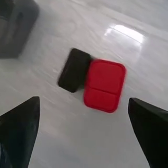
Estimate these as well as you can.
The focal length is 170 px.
What size is the black box at pixel (74, 70) along its longest edge in cm? Leave out the unit. -> 5.7
teleop here, will the black box at pixel (74, 70) fit between the pads at 1.5 cm open? Write 1 for yes and 0 for no. -> 0
How do the red-lidded container at pixel (105, 85) and the tabletop at pixel (125, 32) compare, which is closer to the camera? -> red-lidded container
